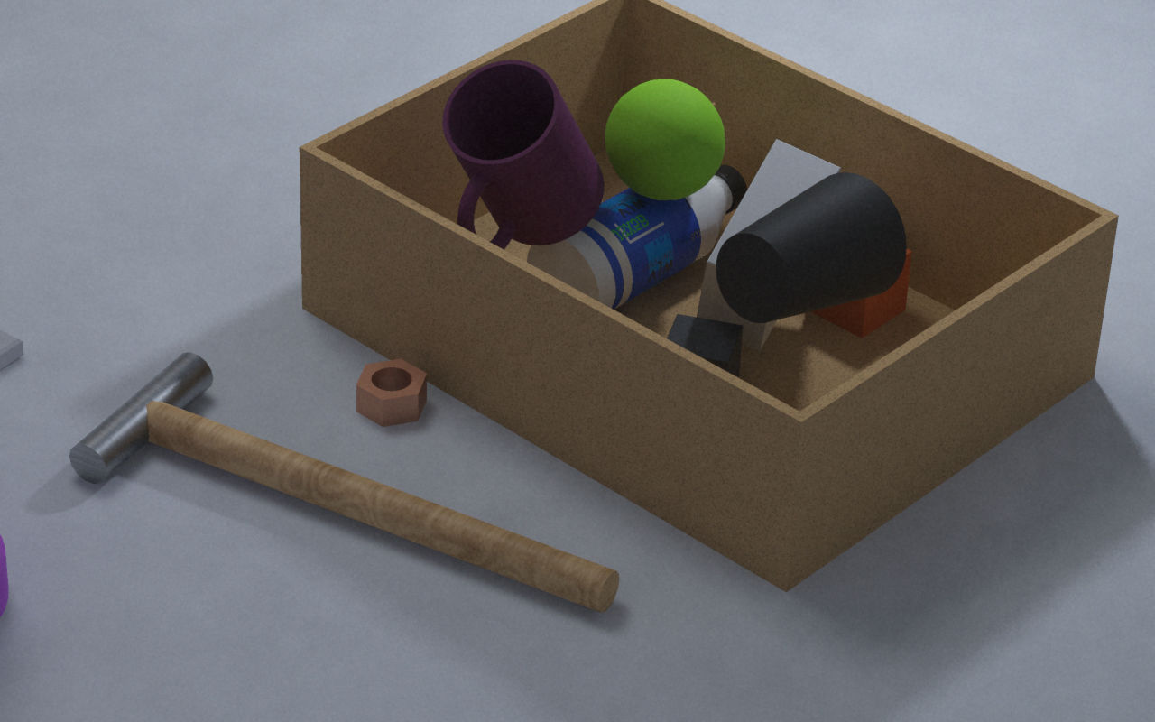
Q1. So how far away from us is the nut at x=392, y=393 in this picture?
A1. 6.5 ft

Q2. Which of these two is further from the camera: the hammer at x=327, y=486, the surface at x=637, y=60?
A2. the surface at x=637, y=60

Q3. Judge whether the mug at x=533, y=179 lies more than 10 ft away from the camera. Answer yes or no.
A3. no

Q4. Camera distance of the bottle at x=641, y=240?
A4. 6.8 ft

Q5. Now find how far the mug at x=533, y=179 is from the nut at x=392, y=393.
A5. 0.5 ft

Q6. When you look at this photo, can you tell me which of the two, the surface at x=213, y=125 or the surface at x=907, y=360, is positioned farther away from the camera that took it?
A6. the surface at x=213, y=125

